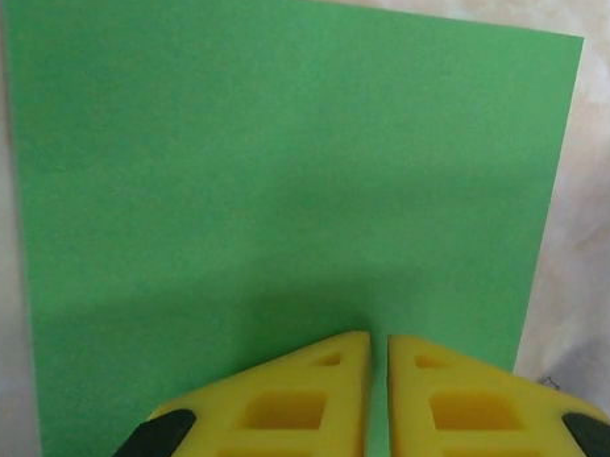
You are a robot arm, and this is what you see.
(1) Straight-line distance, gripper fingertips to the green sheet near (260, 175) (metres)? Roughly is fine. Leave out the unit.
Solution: 0.04
